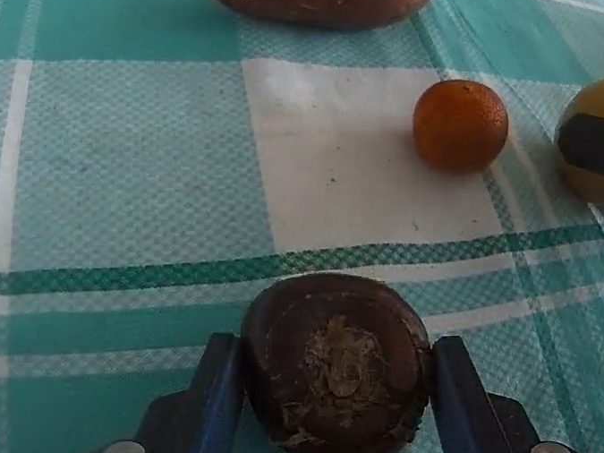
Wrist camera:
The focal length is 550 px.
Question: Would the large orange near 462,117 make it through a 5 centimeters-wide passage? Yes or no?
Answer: Yes

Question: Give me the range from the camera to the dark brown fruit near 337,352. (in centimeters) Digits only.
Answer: 11.2

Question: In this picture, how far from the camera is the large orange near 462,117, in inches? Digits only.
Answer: 6.7

